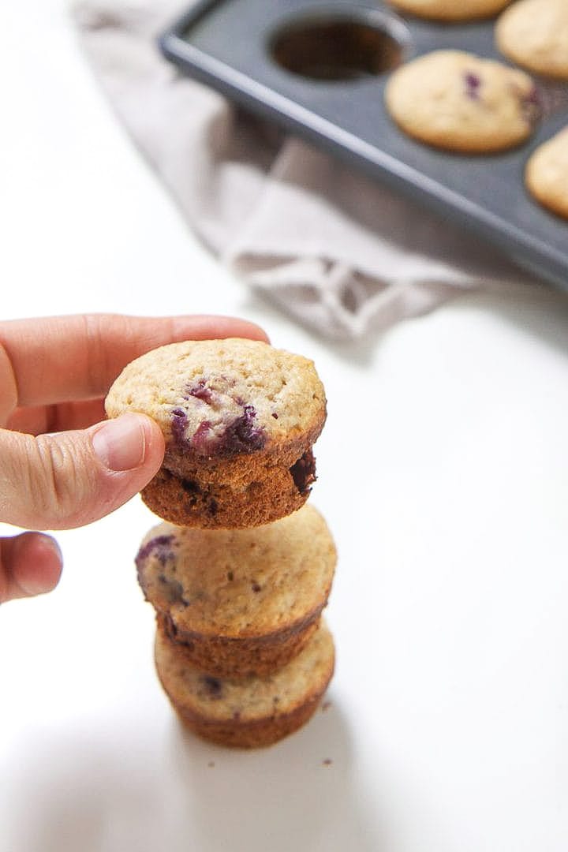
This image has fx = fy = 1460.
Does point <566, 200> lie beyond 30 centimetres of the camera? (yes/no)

Yes.

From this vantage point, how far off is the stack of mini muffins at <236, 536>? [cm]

Estimated at 34.9 centimetres.

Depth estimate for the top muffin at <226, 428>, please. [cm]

Maybe 30.1 centimetres.

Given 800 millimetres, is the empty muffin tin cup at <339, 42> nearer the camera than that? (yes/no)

Yes.

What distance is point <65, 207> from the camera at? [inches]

Depth: 21.1 inches.

